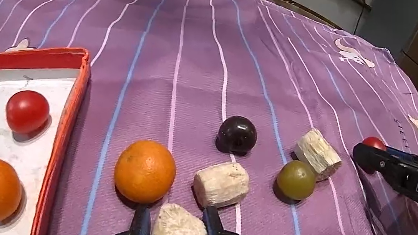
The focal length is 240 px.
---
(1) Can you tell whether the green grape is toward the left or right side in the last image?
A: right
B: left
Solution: A
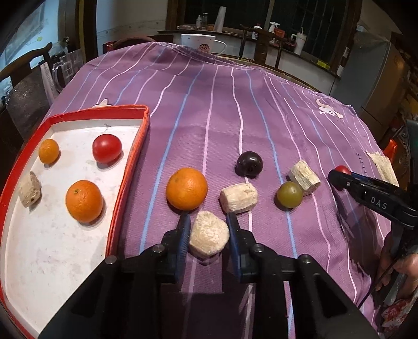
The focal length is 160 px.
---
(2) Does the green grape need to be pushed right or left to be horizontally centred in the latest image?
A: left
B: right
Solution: A
